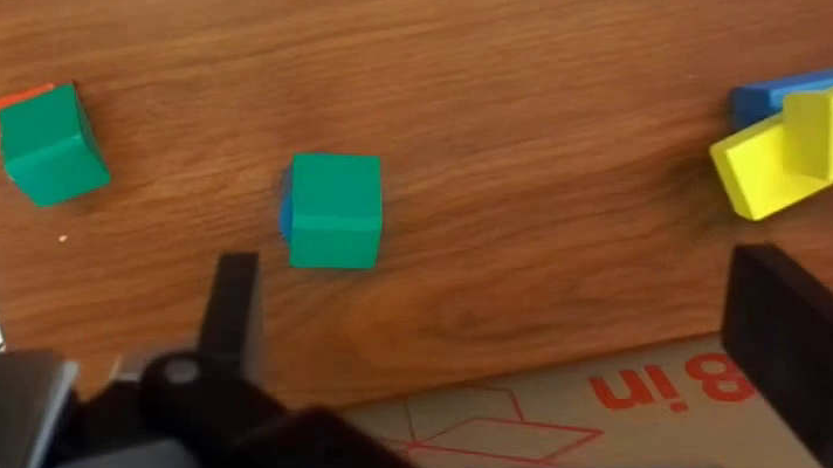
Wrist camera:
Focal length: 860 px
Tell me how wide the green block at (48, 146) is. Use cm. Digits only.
3.1
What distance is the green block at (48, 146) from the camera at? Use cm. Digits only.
29.0
